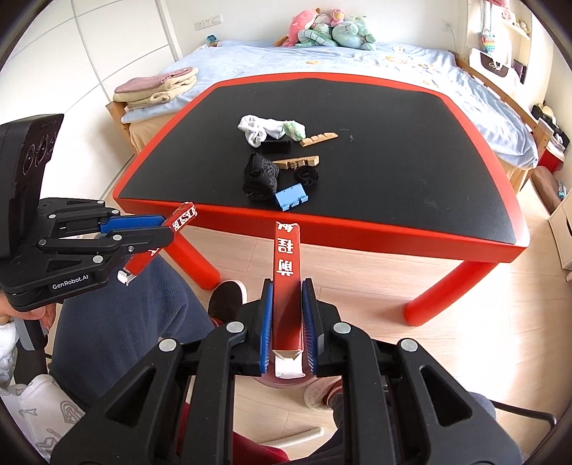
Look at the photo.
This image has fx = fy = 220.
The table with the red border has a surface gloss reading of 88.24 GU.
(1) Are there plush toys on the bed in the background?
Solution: Yes, there are plush toys at the back of the bed.
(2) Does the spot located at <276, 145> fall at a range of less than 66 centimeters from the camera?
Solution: Yes.
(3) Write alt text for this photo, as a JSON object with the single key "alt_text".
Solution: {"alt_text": "A gripper's view of a black table with a red border holding a few small items, in a bedroom with a bed behind it."}
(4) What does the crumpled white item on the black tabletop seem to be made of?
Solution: Soft fabric
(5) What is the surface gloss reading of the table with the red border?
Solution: The table's surface gloss reading is 88.24 GU.
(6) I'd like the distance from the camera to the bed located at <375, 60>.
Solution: 78.4 centimeters.
